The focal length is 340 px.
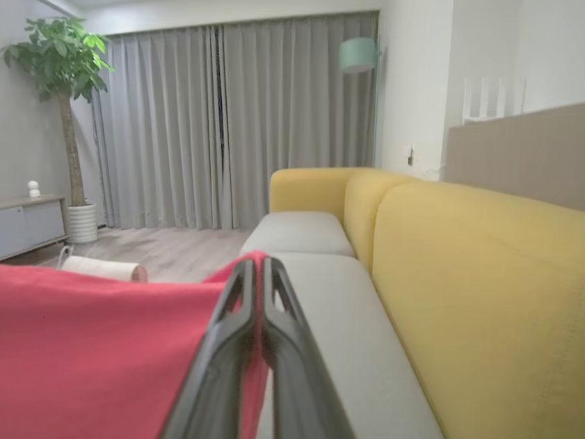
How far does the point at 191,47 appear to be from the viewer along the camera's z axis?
349.4 centimetres

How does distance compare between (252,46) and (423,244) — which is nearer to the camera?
(423,244)

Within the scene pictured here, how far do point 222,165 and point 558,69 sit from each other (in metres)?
2.919

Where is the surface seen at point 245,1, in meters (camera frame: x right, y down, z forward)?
(-0.459, -2.082, 3.348)

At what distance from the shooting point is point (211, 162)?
3.666 m

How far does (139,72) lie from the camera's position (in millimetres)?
3557

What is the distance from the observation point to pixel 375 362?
2.342 feet

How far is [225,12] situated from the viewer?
11.066 feet

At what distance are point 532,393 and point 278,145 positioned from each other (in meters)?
3.362

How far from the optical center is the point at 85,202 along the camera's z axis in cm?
331.8

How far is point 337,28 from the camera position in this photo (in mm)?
3409

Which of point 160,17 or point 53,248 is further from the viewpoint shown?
point 160,17

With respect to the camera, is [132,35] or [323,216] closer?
[323,216]

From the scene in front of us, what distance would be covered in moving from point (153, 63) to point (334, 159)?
213.3 cm

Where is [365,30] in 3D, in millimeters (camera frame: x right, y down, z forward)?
(675, -1771, 3402)

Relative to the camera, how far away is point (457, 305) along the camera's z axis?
2.010 ft

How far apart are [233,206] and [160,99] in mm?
1364
